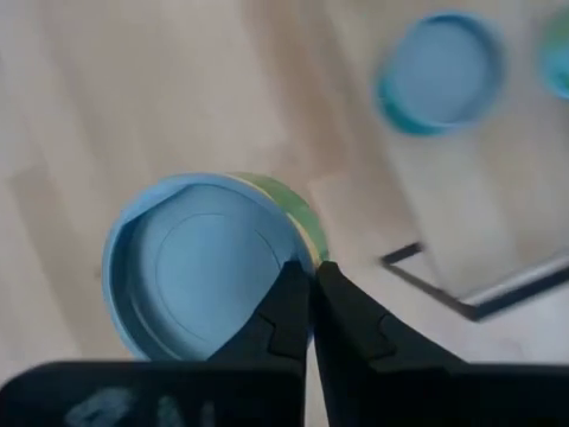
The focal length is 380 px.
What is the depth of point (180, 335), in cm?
12.2
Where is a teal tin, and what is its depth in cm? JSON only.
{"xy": [441, 72], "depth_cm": 21.0}
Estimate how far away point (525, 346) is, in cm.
39.8
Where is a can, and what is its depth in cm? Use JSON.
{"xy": [206, 235], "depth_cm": 11.6}
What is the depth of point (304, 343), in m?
0.061
